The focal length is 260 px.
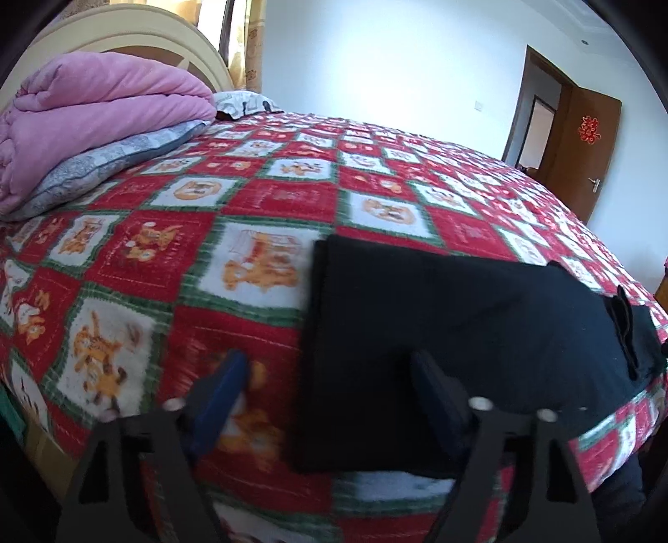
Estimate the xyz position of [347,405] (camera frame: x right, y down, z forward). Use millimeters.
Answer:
(9, 51, 101)

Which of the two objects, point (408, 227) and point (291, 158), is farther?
point (291, 158)

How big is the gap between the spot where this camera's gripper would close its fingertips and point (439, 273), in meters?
0.083

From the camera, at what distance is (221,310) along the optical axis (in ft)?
0.435

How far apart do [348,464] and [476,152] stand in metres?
1.716

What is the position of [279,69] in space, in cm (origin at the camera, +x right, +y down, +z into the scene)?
(-40.2, -184.9, 158.3)

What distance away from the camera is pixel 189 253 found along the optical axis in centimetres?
15.8

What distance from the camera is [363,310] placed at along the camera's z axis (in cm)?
12.6

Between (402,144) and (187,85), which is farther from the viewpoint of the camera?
(402,144)

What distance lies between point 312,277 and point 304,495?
115 millimetres

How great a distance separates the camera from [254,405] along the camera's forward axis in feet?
0.341

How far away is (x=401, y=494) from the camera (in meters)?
0.085

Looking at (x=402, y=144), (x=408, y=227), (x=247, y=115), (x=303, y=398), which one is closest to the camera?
(x=303, y=398)

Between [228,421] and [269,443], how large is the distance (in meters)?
0.021

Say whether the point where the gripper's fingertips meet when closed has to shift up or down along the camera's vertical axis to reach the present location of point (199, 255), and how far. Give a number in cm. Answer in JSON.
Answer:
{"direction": "up", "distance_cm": 5.5}

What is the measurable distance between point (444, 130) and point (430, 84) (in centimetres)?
46.6

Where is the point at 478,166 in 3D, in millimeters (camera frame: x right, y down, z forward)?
(577, -451, 764)

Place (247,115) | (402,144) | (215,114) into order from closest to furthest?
1. (215,114)
2. (402,144)
3. (247,115)

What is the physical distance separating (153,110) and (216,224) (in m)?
0.362

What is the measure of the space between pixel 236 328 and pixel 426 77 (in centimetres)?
251.7

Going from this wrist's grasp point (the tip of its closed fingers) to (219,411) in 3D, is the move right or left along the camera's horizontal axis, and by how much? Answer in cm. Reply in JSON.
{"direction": "left", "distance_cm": 3.7}

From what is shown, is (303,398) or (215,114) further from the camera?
(215,114)

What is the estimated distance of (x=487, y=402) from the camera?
0.220 feet

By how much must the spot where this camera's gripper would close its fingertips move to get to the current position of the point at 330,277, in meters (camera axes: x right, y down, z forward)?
(0.003, -0.039, 0.002)

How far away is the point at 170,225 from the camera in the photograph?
177mm

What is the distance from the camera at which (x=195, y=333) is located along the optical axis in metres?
0.121

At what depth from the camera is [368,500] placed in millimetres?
83
